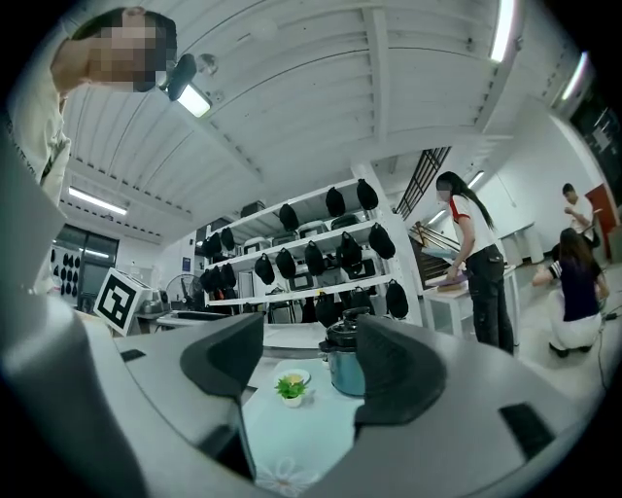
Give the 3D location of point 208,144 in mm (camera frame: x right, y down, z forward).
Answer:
(-1284, -1300, 1455)

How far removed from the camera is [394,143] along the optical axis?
1.726 m

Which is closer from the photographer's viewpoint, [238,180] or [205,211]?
[238,180]

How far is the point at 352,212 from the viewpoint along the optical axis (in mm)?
1747

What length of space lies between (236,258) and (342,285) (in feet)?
3.523

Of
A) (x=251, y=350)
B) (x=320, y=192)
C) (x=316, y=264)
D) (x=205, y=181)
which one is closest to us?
(x=251, y=350)

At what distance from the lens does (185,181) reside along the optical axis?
189.1 centimetres

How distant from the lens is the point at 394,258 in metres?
0.953

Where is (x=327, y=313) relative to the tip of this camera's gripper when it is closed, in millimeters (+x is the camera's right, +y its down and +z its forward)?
(135, 414, 844)

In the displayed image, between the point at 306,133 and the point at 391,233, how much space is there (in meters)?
1.647

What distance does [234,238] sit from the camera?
1.846 m

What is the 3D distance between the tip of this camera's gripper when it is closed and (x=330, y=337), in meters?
0.438

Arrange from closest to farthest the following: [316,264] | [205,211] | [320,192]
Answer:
[316,264] < [320,192] < [205,211]

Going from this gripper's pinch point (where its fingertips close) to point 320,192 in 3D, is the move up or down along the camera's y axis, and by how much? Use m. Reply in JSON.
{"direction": "up", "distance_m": 0.538}

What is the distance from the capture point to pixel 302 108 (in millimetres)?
1321

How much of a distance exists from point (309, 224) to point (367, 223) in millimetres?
594

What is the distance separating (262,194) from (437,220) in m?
5.964

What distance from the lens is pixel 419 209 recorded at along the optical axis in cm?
446.5

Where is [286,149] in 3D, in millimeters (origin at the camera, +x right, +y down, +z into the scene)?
(-312, -1359, 1852)

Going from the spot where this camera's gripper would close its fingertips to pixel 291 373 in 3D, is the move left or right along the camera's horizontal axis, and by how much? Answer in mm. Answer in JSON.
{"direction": "left", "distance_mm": 71}

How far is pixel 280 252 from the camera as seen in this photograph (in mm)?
1205

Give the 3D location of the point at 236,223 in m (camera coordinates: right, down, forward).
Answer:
(-0.807, -0.251, 1.552)

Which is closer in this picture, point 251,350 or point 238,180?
point 251,350

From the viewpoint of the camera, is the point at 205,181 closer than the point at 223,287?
No

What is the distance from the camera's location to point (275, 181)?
7.732 feet

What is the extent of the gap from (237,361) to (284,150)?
7.570 ft

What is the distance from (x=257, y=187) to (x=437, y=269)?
507.2 cm
